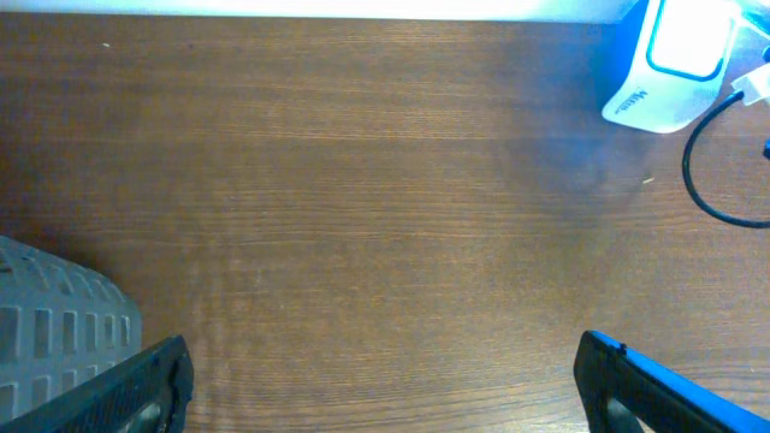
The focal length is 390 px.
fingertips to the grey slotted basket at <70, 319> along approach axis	110 mm
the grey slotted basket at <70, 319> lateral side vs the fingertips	Left
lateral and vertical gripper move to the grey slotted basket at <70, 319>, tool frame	Left: 189 mm, then down: 84 mm
